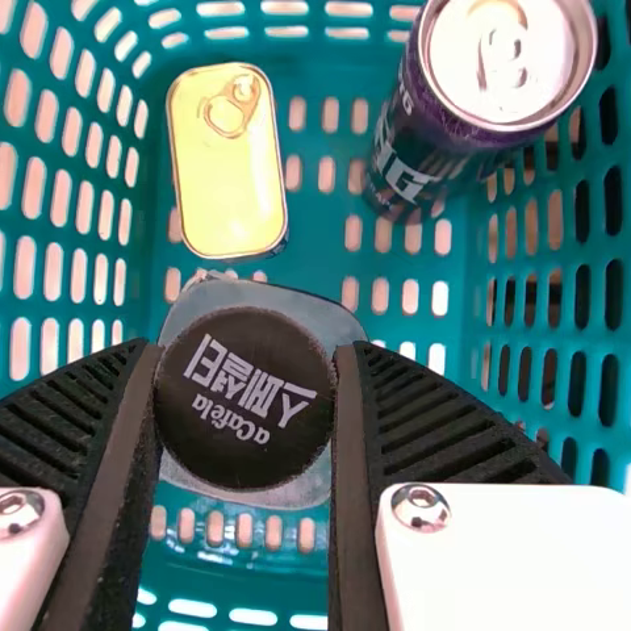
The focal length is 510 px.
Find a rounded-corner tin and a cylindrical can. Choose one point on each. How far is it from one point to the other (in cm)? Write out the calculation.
Rounded-corner tin: at (228, 172), depth ≈ 26.5 cm
Cylindrical can: at (510, 66), depth ≈ 15.9 cm
Offset across the image ≈ 10.0 cm
Depth offset = 26.5 - 15.9 = 10.6 cm
Straight-line distance = √(offset across the image² + depth offset²) = √(10.0² + 10.6²) = 14.6 cm
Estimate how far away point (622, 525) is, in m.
0.063
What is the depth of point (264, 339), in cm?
10.9
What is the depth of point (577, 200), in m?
0.203
